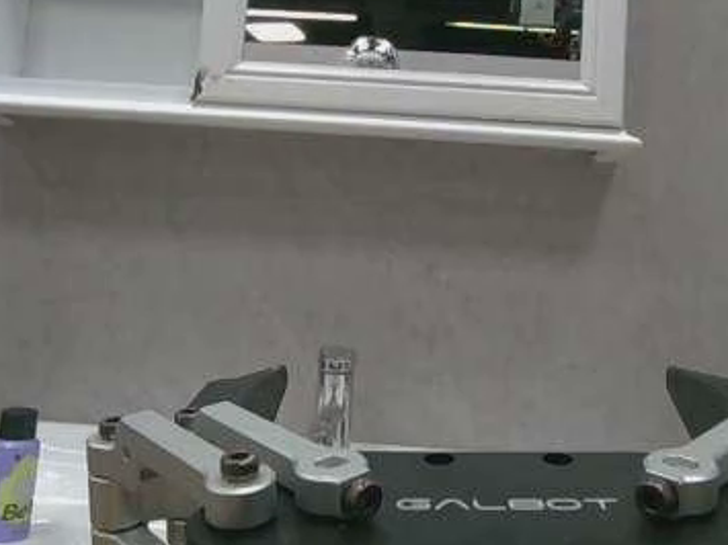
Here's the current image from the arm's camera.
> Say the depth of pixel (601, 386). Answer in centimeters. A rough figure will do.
Around 97 cm.
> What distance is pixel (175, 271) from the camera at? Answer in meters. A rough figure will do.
Around 1.02 m.
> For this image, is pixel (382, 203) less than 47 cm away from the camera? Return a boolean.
False
